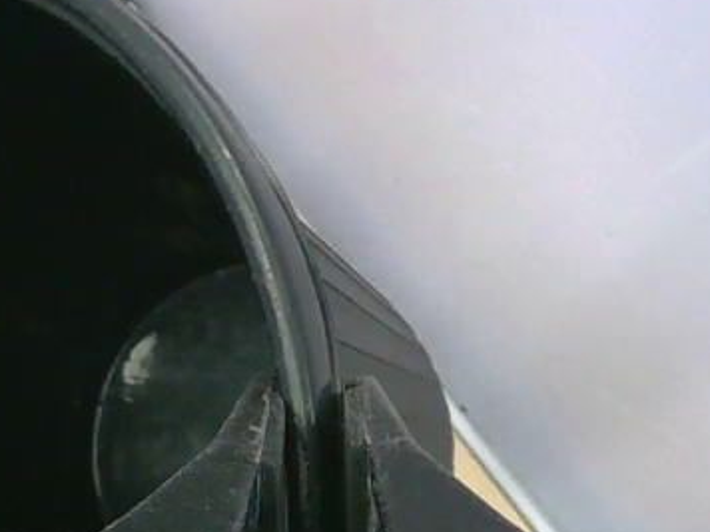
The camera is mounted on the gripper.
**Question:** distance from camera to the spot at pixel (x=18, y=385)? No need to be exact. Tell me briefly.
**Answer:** It's 0.25 m away.

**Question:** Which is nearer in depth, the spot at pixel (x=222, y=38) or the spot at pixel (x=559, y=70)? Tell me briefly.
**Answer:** I'd say the spot at pixel (x=559, y=70).

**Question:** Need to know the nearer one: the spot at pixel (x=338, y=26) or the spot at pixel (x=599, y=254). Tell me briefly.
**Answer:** The spot at pixel (x=599, y=254) is the nearer one.

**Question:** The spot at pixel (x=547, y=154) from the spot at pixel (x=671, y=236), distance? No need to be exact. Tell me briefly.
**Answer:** ~0.07 m

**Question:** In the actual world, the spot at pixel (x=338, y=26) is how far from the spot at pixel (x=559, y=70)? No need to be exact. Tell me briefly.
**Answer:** Around 0.16 m.

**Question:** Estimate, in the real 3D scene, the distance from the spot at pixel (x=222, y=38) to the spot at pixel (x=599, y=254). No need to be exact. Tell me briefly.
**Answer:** Around 0.34 m, point to point.

